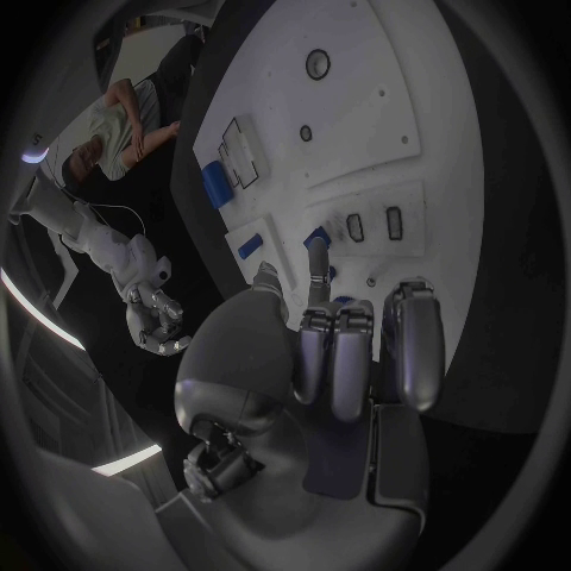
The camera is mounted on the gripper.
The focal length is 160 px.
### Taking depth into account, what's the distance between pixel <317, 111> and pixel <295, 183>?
7.2 centimeters

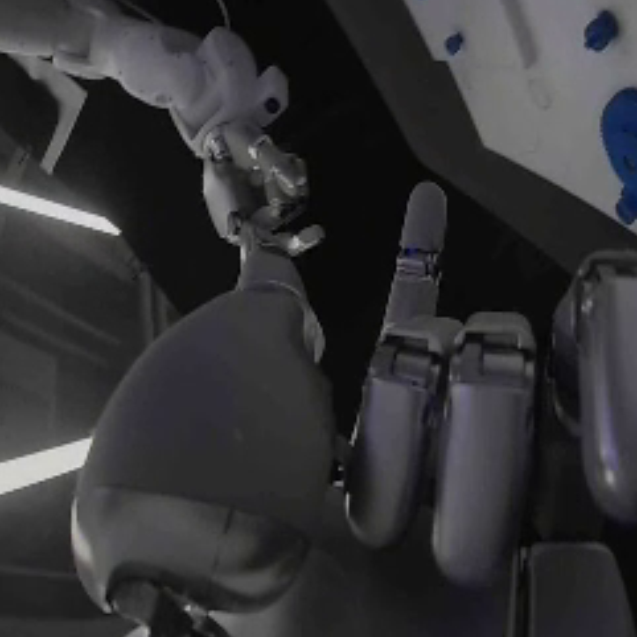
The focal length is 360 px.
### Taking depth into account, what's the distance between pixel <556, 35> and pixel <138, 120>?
99.1 centimeters

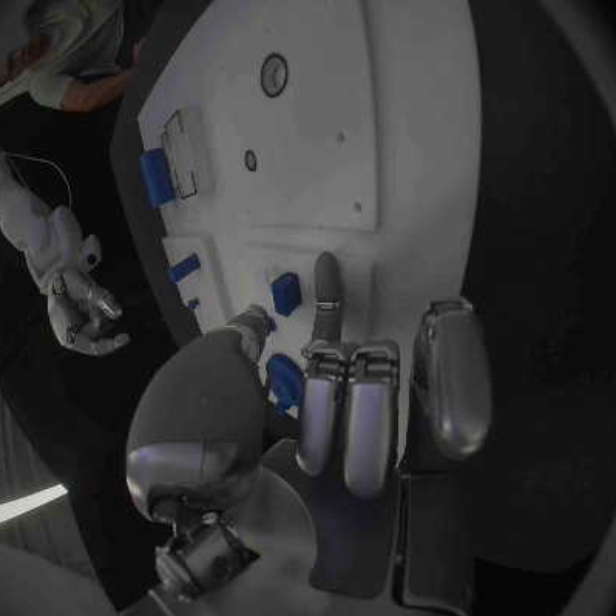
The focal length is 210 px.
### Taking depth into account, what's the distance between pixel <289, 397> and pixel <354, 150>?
20.7 centimeters

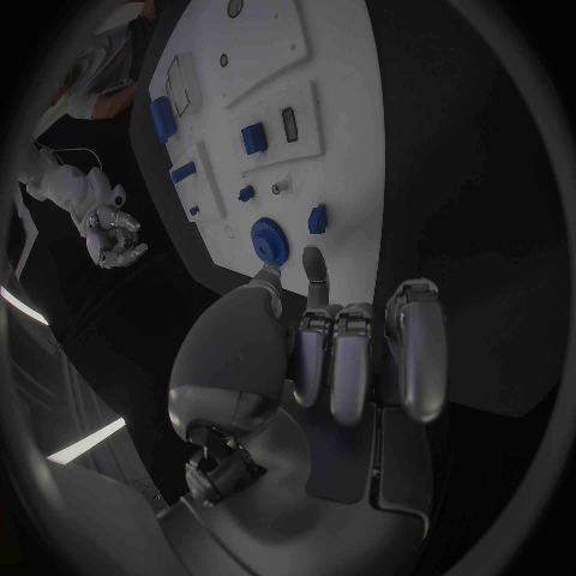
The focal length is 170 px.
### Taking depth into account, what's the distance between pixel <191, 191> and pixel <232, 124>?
16.9 centimeters

